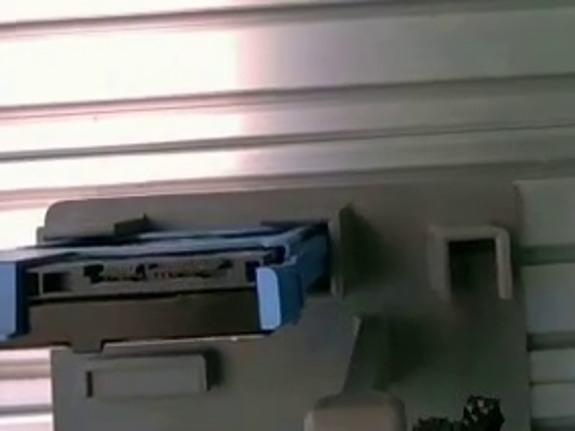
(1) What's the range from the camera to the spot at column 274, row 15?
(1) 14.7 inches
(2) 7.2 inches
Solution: 1
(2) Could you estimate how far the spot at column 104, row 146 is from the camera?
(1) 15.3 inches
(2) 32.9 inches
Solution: 1
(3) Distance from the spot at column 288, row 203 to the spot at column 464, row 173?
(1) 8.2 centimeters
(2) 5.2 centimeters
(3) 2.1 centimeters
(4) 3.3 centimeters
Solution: 1
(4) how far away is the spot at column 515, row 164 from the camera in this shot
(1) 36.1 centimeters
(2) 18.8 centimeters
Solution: 1
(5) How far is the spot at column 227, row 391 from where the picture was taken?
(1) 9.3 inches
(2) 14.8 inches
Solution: 2
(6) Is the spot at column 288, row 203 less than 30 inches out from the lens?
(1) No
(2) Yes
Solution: 2
